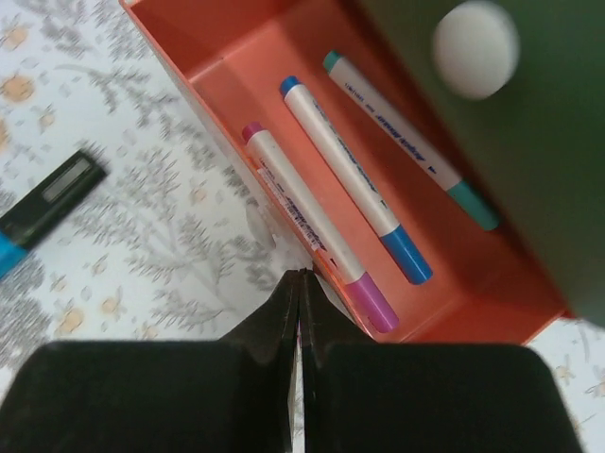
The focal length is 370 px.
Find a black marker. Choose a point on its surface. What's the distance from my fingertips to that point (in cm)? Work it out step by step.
Where the fingertips would meet: pixel (299, 278), depth ~ 14.9 cm
Black marker: pixel (53, 198), depth ~ 24.0 cm
Forward = object depth - fingertip depth = 24.0 - 14.9 = 9.1 cm
Right of the fingertips ~ -16.1 cm
Down from the fingertips ~ -4.0 cm
Total distance = sqrt(forward**2 + right**2 + down**2) = sqrt(9.1**2 + (-16.1)**2 + (-4.0)**2) = 18.9 cm
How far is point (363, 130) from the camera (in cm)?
19.4
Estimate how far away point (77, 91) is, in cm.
26.1
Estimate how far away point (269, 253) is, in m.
0.265
